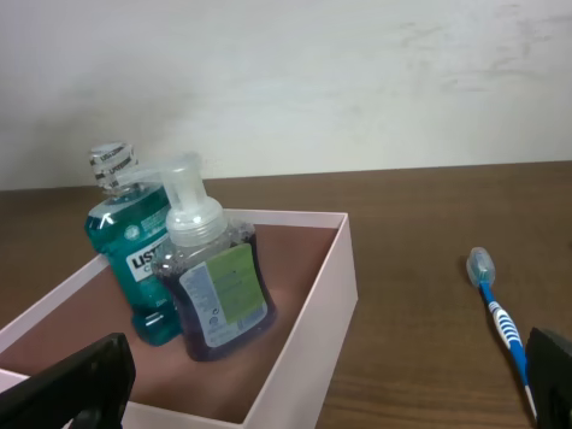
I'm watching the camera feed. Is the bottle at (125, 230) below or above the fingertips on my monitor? Above.
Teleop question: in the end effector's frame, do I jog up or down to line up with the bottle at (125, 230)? Down.
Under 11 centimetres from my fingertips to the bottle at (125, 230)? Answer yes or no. No.
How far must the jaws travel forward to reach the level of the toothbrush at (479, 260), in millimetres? 236 millimetres.
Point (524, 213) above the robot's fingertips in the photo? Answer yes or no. Yes.
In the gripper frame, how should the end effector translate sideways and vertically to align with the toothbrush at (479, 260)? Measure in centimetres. 14.6 centimetres to the right, then 11.9 centimetres down.
